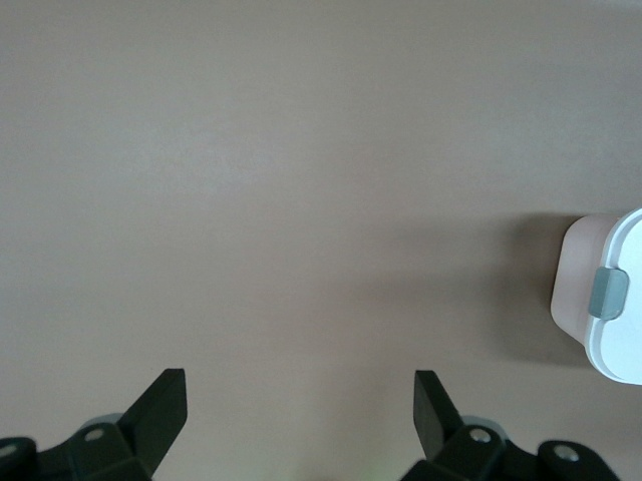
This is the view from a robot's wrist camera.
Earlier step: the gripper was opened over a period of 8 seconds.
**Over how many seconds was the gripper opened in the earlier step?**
The gripper was opened over 8 seconds.

**Measure the surface at (145, 311) to the box at (602, 295), straight line. (in centimeters)**
67.4

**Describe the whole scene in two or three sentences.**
A plain, pale greyish surface fills most of the view. A white container with a grey-blue clip is partly cut off at the right edge, casting a soft shadow to its left. Two black gripper fingers with visible screws reach in from the bottom.

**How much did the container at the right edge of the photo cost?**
The photo doesn't show what the container cost, so I can't tell.

**I want to know how far the surface at (13, 307) is from the camera. (in centimeters)**
64.9

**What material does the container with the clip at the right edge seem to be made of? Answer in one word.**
Plastic

**Camera distance of the box at (602, 295) in centimeters?**
49.0

